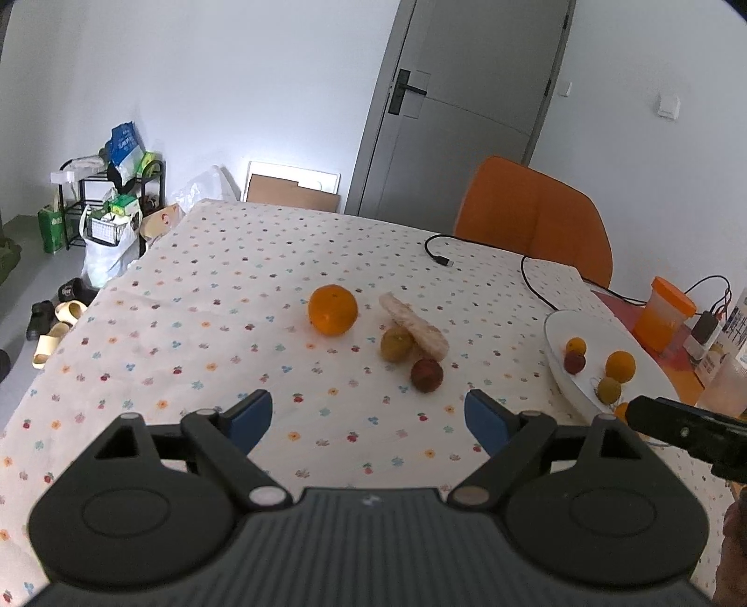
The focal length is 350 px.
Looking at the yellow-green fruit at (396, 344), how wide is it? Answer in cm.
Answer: about 2.5 cm
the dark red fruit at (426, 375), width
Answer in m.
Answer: about 0.026 m
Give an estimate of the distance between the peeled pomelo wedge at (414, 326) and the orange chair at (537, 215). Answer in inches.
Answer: about 27.0 in
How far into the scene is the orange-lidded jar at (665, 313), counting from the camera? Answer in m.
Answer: about 0.432 m
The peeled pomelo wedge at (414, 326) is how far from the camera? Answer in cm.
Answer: about 28.2 cm
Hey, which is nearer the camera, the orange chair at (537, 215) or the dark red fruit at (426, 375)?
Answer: the dark red fruit
